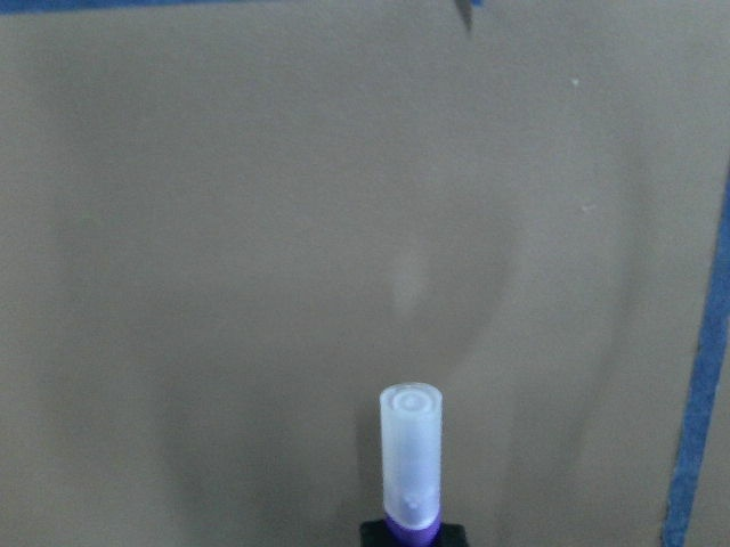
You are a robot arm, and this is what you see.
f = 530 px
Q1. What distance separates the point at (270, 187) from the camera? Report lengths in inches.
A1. 6.3 inches

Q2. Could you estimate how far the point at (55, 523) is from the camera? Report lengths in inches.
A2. 7.8 inches

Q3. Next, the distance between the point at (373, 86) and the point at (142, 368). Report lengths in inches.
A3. 4.7 inches

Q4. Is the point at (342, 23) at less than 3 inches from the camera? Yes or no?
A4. no

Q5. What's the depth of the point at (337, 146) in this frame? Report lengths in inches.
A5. 6.1 inches

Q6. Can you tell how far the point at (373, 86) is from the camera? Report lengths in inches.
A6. 5.9 inches

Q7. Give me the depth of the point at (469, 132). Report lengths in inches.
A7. 6.1 inches

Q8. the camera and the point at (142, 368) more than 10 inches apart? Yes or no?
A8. no

